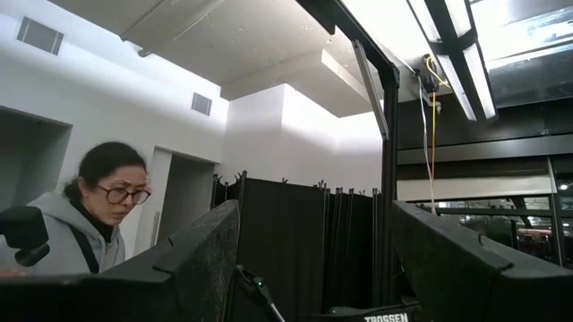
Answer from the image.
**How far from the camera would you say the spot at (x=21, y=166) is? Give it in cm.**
286.2

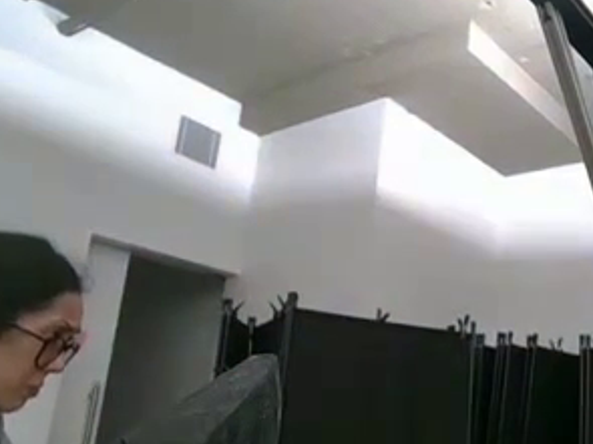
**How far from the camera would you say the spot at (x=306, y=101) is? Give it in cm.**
369.7

